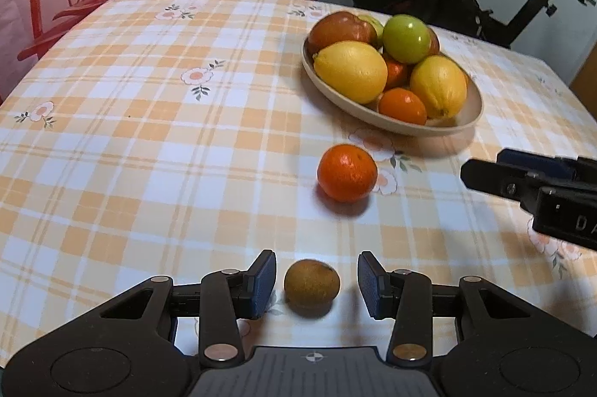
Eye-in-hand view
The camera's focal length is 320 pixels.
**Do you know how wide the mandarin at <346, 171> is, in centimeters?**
3.8

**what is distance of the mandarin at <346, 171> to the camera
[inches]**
7.8

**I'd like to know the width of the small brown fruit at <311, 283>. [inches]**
1.1

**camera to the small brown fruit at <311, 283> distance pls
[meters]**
0.151

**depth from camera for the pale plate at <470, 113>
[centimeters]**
29.3

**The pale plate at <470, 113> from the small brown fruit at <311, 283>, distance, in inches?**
9.7

